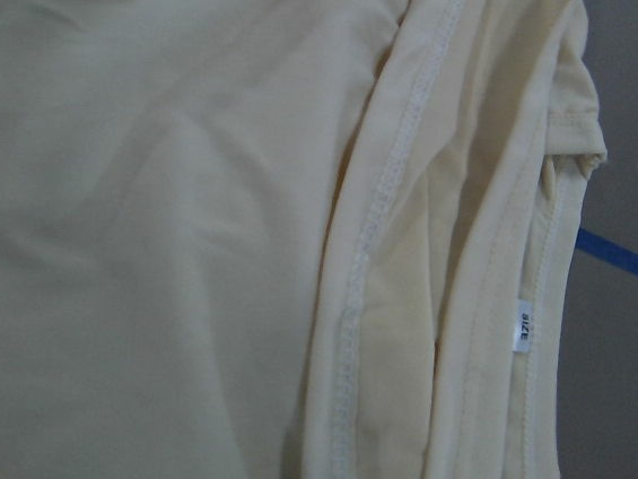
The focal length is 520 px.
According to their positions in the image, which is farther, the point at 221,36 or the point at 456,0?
the point at 456,0

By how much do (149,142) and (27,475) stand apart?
0.298 feet

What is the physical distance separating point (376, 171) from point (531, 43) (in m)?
0.097

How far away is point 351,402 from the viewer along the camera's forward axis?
0.559ft

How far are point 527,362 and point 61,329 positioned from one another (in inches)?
6.59

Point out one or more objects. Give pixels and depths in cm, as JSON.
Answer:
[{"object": "shirt", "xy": [159, 191], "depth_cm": 14.7}]

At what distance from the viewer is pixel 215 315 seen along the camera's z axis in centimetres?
15.1

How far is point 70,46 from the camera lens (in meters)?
0.146

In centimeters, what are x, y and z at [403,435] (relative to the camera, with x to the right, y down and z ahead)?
(2.9, 6.6, 17.8)

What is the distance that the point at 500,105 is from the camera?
0.211 metres

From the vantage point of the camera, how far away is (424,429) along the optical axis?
0.181 meters

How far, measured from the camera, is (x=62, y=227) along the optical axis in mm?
134

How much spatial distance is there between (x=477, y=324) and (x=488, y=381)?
2.1 centimetres

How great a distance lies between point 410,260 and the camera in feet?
0.616

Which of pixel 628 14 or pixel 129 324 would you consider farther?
pixel 628 14

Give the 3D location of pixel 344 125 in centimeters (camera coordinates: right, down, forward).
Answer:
(0.9, -4.0, 18.4)

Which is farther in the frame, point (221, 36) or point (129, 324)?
point (221, 36)

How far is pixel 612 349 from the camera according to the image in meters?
0.231
